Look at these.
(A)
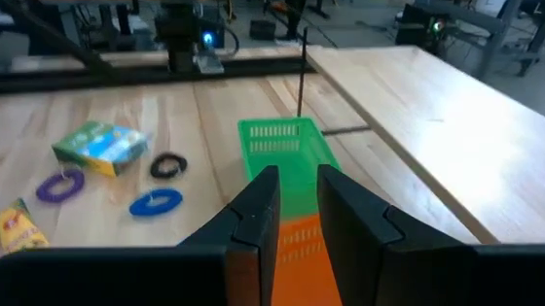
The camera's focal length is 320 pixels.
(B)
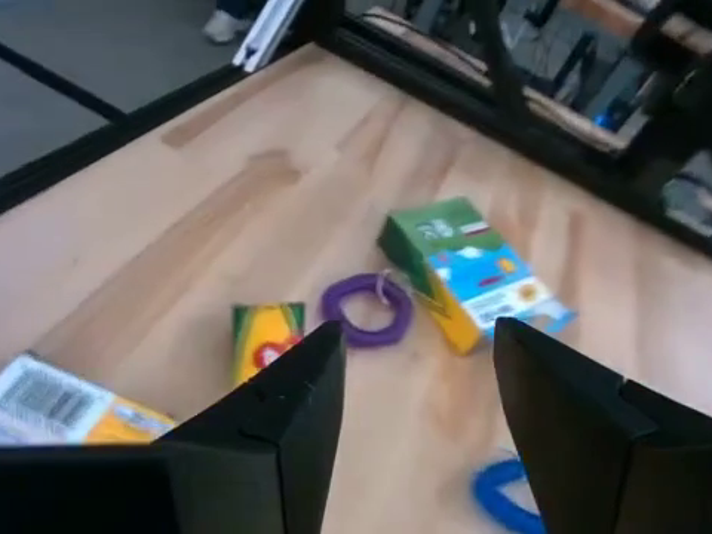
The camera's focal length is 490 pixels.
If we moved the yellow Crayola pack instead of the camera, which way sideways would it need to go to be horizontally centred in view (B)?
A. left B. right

A

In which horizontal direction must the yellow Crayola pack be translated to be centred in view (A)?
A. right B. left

A

